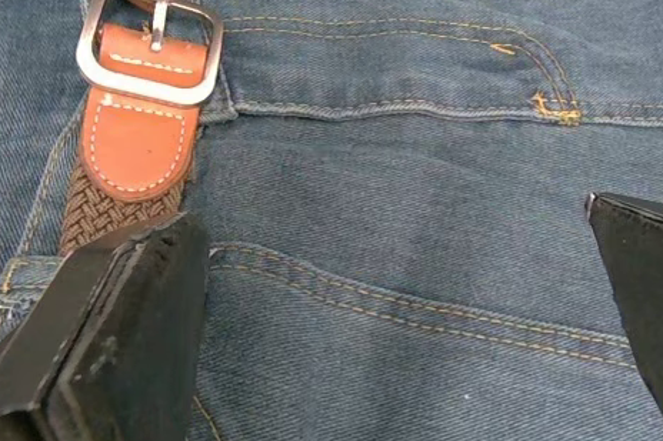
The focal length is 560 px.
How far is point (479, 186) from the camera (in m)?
0.182
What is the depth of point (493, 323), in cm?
16.4
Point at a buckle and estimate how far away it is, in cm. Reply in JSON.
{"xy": [119, 82], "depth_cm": 13.9}
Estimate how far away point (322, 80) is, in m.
0.185
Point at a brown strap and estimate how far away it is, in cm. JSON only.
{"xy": [135, 139], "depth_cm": 13.9}
